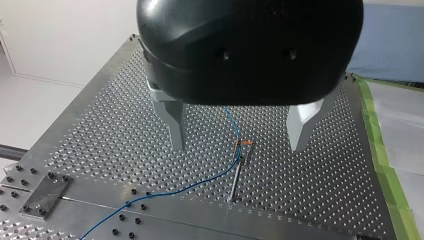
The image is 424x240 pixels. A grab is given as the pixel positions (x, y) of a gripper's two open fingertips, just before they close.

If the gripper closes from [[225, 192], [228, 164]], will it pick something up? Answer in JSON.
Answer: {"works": false, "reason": "slips"}

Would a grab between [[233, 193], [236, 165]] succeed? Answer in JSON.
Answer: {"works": true}

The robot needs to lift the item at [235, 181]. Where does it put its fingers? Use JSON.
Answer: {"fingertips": [[228, 178], [242, 182]]}

